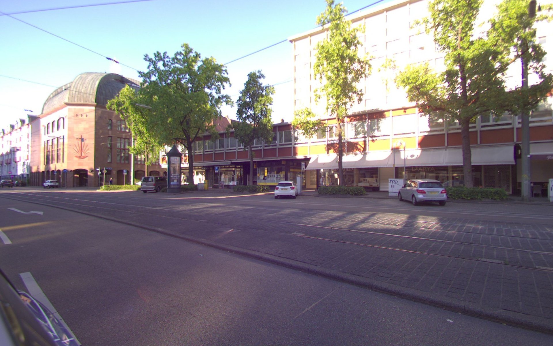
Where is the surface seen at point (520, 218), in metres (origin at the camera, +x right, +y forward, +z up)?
(9.51, 10.99, -1.73)

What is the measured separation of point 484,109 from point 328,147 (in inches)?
582

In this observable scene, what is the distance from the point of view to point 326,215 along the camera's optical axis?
35.2ft

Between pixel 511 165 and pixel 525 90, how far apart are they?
9.27 metres

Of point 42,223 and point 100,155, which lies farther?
point 100,155

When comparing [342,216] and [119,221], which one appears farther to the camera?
[342,216]

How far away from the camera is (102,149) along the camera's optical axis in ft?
193

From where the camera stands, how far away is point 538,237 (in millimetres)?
6608

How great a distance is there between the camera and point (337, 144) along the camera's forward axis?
100 ft

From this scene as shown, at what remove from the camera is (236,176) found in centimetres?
4303

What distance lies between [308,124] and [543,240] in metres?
20.4

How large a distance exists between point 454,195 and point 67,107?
66.0 meters

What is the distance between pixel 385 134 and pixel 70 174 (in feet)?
191

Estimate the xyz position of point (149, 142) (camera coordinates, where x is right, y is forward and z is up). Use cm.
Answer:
(-1839, 4325, 426)

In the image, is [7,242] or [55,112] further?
[55,112]

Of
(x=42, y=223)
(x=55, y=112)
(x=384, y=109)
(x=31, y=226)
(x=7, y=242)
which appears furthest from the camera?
(x=55, y=112)

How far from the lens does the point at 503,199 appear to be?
1841 cm

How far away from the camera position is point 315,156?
32306mm

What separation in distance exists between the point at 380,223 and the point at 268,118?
23443 mm

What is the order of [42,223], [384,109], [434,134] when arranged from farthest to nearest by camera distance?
[384,109] → [434,134] → [42,223]

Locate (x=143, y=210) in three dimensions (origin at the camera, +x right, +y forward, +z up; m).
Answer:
(-5.62, 12.57, -1.65)

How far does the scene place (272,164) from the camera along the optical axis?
125ft

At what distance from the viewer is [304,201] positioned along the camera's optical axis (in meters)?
22.3
